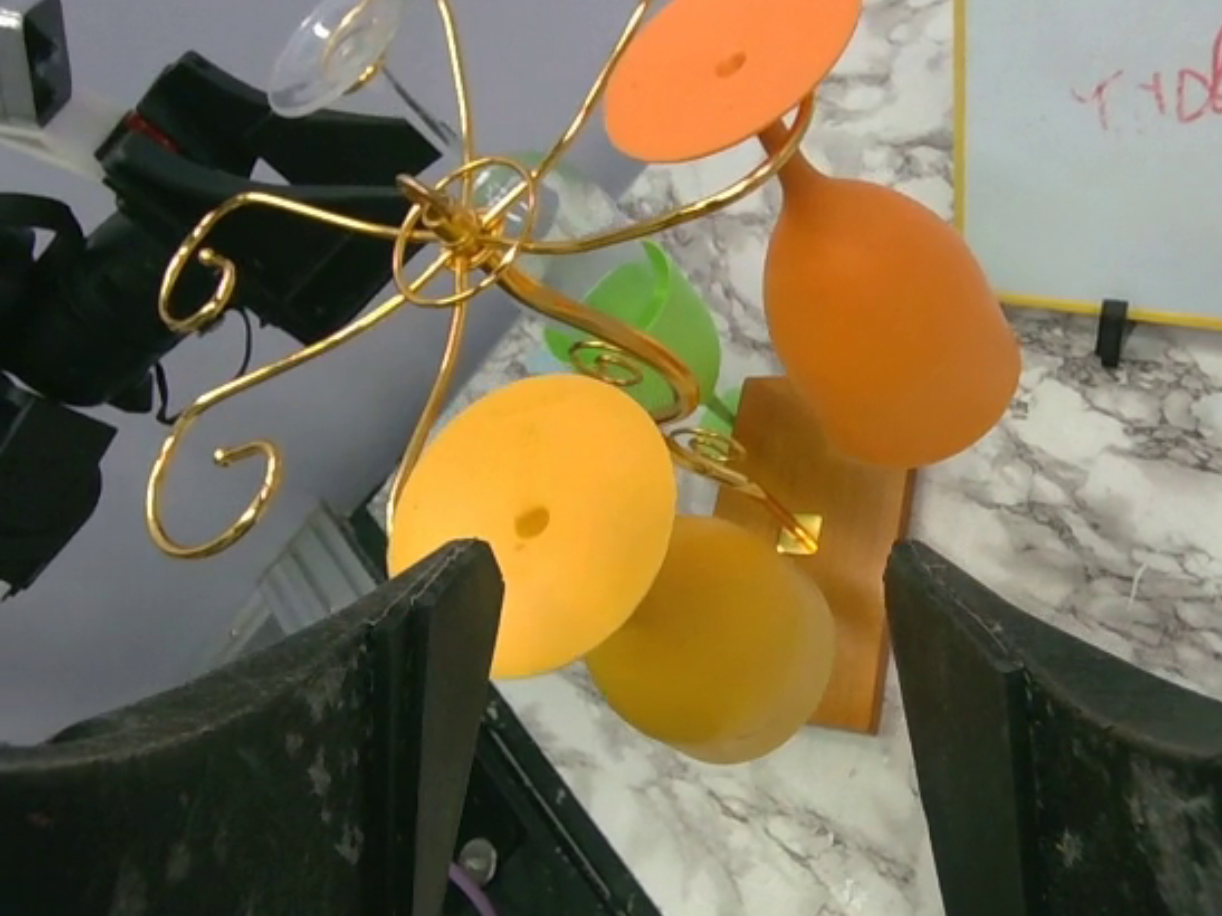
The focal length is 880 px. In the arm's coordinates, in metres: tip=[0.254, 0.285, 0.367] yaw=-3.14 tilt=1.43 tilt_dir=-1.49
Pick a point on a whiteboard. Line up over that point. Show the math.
Whiteboard: pixel (1194, 90)
Going straight down, the gripper lands at: (1047, 816)
Gap right in the image ≈ 0.147 m
Gap up in the image ≈ 0.297 m
Image right, in the arm's axes = (cos(yaw), sin(yaw)) = (cos(-3.14), sin(-3.14)) = (-1.000, -0.002)
Image up, in the arm's axes = (-sin(yaw), cos(yaw)) = (0.002, -1.000)
Move = gap right × image right + gap up × image up = 0.147 × (-1.000, -0.002) + 0.297 × (0.002, -1.000) = (-0.146, -0.297) m
Goal = tip + move = (0.254, 0.285) + (-0.146, -0.297) = (0.108, -0.012) m
Distance to move = √((-0.146)² + (-0.297)²) = 0.331 m
Already lined up (within 0.02 m)? 0.331 ≥ 0.02, so no
